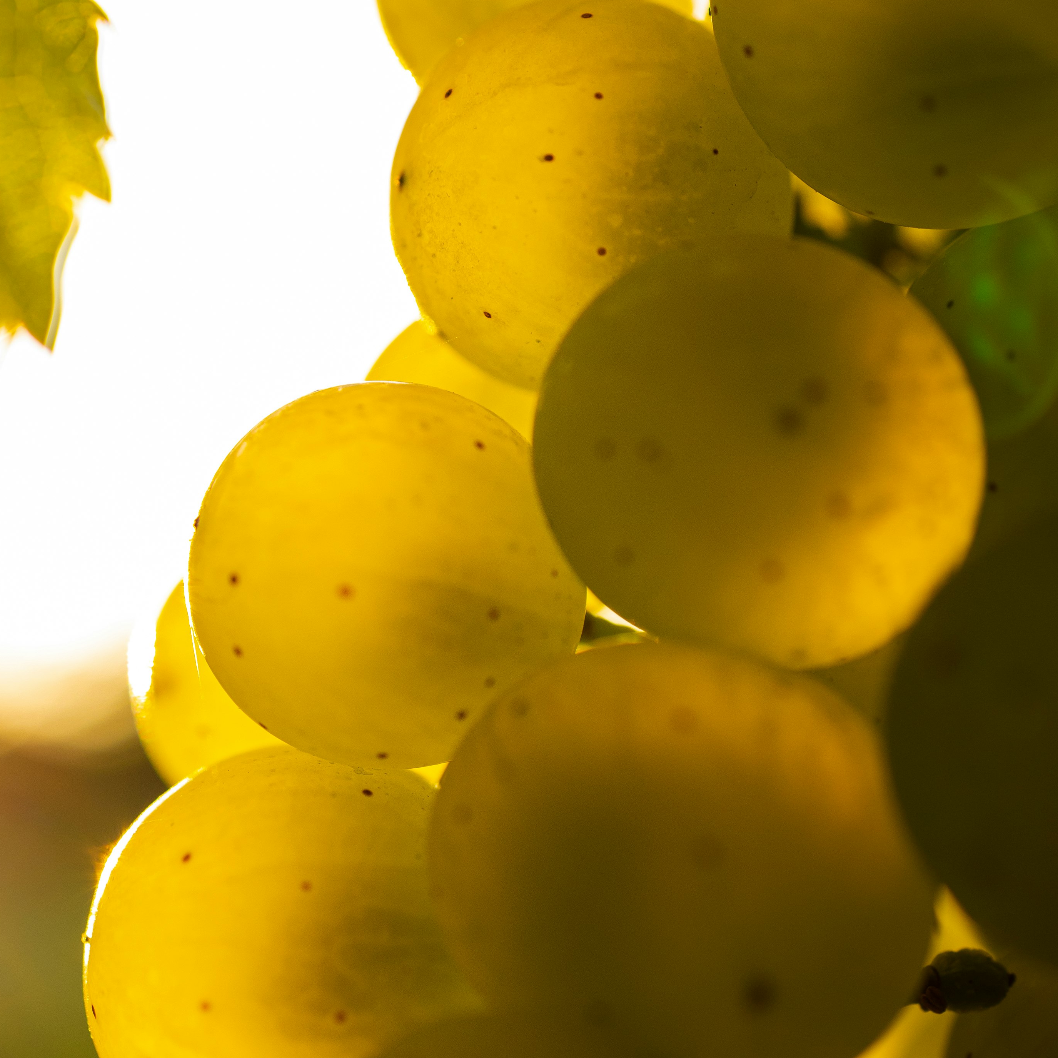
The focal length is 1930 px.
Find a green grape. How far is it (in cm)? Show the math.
Position in the image: (686, 863)
Edge pixels: (462, 754), (919, 971)
Span in pixels = √((919 - 462)² + (971 - 754)²) = 506 px
Actual span ≈ 1.5 cm
Distance from the camera = focal length × actual span / span in pixels = 1930 × 1.5 / 506 = 5.7 cm
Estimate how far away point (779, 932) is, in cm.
5.7
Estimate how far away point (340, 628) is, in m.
0.068
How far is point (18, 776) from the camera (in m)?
0.106
